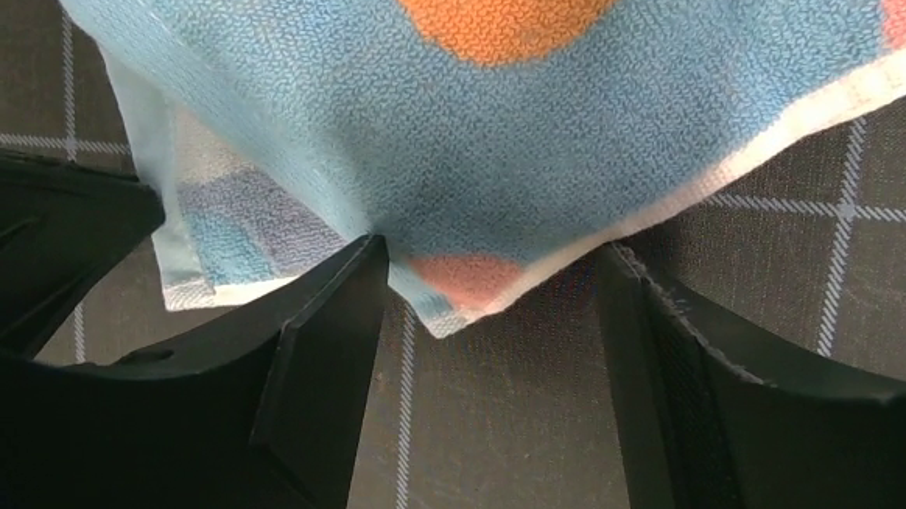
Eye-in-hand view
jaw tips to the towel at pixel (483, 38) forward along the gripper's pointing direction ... 20 millimetres
